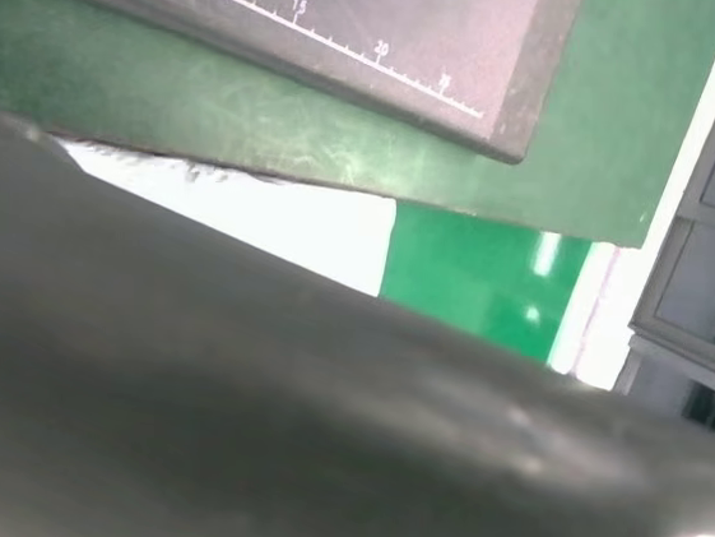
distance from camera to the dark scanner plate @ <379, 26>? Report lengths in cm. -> 28.1
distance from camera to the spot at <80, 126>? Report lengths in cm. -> 25.4
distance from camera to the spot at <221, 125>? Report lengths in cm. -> 29.3
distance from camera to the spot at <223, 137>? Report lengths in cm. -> 29.6
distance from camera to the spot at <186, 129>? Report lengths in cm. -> 28.3
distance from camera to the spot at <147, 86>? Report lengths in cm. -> 26.4
